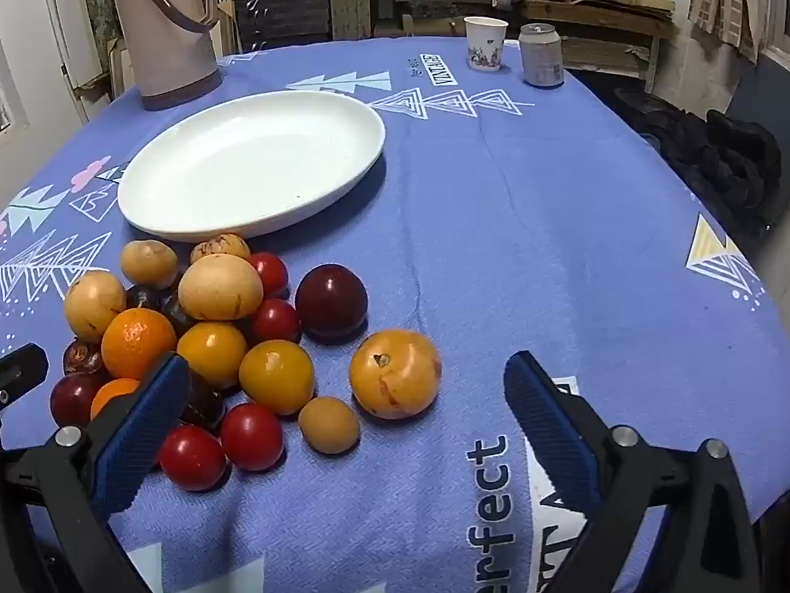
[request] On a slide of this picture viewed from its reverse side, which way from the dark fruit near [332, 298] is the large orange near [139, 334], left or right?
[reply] right
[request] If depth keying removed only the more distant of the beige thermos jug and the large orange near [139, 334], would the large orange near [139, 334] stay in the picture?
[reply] yes
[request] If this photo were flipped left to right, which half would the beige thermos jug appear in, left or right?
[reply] right
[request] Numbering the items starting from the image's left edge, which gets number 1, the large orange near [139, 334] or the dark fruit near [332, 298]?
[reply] the large orange
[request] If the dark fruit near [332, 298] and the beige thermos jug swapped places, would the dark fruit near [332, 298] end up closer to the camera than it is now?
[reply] no
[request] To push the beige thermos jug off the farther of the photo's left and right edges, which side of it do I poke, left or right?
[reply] left
